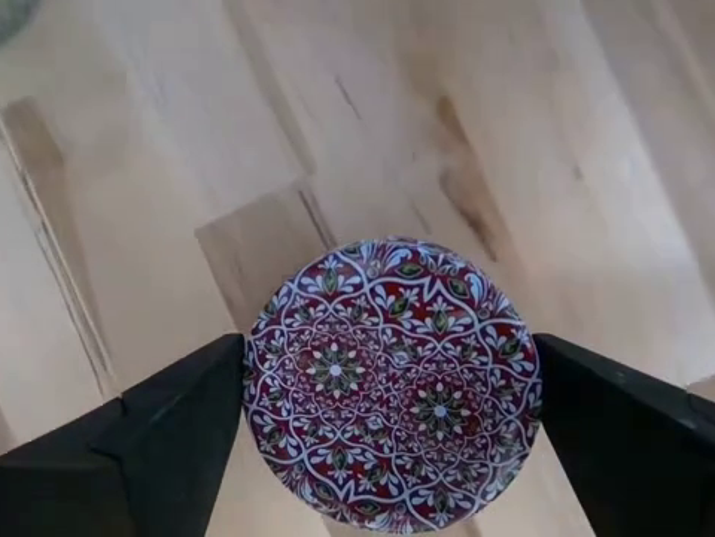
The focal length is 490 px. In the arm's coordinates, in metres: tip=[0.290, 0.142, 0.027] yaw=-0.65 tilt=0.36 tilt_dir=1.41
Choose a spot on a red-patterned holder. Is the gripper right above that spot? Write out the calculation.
Red-patterned holder: pixel (389, 372)
Where the gripper would land: (396, 354)
Offset right in the image ≈ 0.000 m
Offset up in the image ≈ -0.001 m
Image right, in the arm's axes = (cos(yaw), sin(yaw)) = (cos(-0.65), sin(-0.65)) = (0.796, -0.605)
Image up, in the arm's axes = (-sin(yaw), cos(yaw)) = (0.605, 0.796)
Move = offset right * image right + offset up * image up = 0.000 * (0.796, -0.605) + (-0.001) * (0.605, 0.796) = (-0.001, -0.001) m
Goal = tip + move = (0.290, 0.142) + (-0.001, -0.001) = (0.289, 0.141) m
Distance to move = sqrt((-0.001)^2 + (-0.001)^2) = 0.001 m
Lined up (within 0.02 m)? 0.001 < 0.02, so yes
